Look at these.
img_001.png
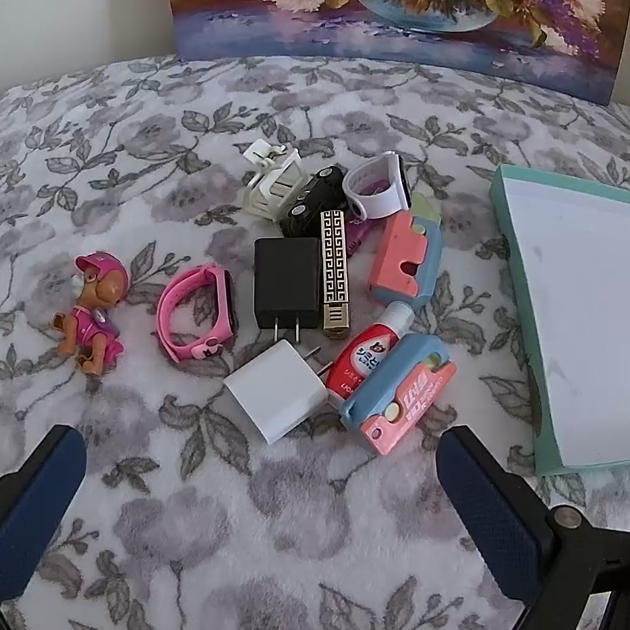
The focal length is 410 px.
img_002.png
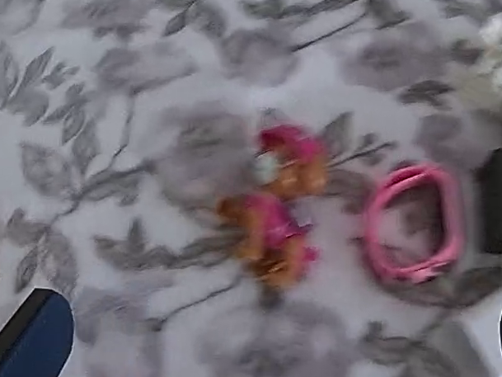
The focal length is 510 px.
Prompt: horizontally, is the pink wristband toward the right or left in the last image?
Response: right

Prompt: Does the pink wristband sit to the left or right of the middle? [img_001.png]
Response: left

